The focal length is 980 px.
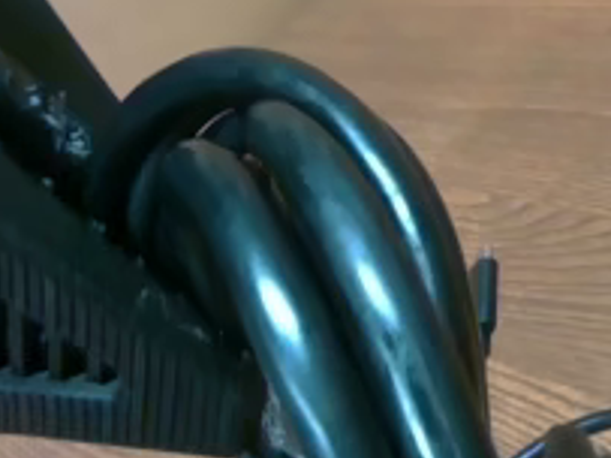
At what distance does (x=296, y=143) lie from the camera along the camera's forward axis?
8.3 centimetres

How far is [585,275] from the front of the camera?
615 mm

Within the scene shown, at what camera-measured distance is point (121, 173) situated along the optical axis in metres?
0.12

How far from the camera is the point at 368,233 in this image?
3.03 inches

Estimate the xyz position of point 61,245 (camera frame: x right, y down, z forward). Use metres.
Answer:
(-0.024, 0.001, 0.110)

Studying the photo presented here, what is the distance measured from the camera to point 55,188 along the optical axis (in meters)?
0.12

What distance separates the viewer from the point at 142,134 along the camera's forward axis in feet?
0.36

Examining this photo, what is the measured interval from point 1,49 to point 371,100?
814mm

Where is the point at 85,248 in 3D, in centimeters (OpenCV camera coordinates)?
(-2.2, 0.2, 11.1)

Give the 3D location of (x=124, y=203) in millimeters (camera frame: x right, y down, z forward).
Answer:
(-19, -3, 117)

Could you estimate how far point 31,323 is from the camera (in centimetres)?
12.4

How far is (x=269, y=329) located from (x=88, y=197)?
49 millimetres

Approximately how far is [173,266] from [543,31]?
0.77 metres

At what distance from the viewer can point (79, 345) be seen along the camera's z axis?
11.8 centimetres

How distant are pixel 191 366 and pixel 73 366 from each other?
1.9 cm

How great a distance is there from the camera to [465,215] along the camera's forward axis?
0.73 metres
